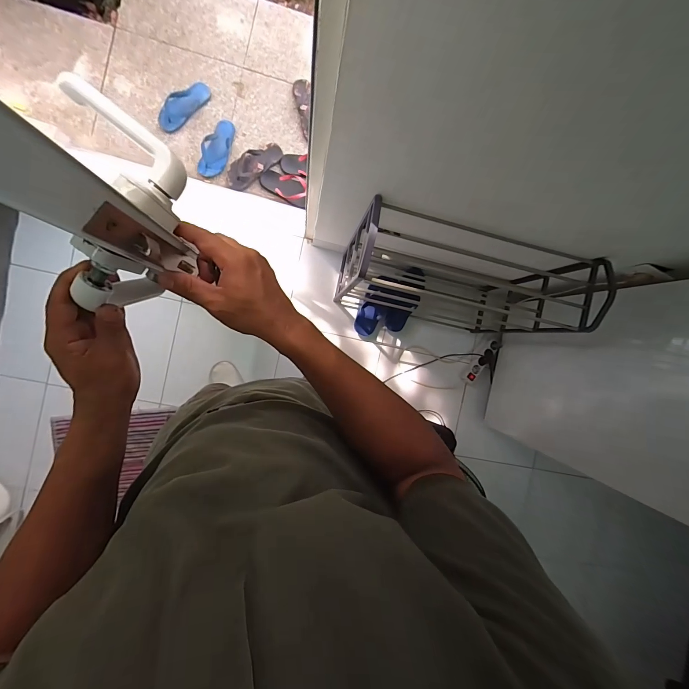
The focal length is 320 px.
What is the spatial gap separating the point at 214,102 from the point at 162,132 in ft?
0.797

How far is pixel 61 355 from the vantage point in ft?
0.928

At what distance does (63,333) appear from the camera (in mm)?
279

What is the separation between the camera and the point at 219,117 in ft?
4.370

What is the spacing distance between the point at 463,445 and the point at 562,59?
4.802 ft

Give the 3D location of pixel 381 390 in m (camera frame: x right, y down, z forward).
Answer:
(0.040, 0.050, 0.355)

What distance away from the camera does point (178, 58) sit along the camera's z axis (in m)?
1.291

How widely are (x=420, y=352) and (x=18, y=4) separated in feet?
6.766

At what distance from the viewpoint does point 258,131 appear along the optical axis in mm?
1346

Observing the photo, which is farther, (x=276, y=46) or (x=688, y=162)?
(x=276, y=46)

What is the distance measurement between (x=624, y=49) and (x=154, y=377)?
1516 mm

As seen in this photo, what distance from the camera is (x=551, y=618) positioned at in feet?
0.601

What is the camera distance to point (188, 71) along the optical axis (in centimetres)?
129.7

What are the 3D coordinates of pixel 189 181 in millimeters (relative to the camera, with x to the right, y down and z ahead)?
(-610, -641, 1279)

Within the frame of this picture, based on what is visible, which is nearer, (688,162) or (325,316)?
(688,162)

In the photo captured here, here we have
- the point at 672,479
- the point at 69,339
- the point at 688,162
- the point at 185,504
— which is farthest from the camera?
the point at 688,162

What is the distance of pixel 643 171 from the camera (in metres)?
0.790

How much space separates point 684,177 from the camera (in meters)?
0.702

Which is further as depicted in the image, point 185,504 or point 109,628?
point 185,504

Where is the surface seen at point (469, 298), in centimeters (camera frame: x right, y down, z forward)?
(52.4, -19.1, 136.2)

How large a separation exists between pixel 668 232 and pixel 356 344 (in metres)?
0.942

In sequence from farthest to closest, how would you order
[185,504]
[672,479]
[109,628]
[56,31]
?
[56,31], [672,479], [185,504], [109,628]

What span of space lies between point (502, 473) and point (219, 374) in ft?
4.336
